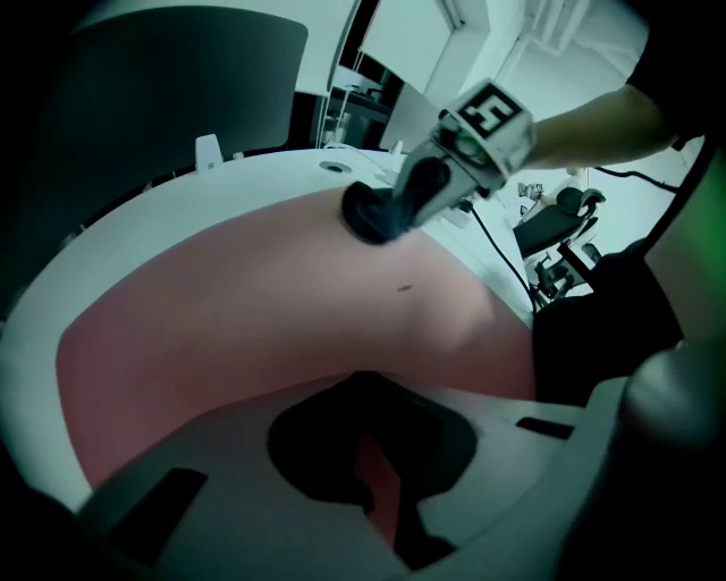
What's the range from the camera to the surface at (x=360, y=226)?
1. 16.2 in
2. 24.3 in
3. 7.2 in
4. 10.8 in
3. 7.2 in
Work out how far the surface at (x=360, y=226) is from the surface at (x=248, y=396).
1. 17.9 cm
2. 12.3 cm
1. 17.9 cm
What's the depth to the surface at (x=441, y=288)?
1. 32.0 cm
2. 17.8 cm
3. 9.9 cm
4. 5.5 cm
2. 17.8 cm
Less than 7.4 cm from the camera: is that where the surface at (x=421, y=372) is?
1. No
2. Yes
1. No
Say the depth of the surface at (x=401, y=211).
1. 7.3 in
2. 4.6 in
1. 7.3 in
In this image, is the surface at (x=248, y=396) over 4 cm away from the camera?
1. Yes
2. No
1. Yes
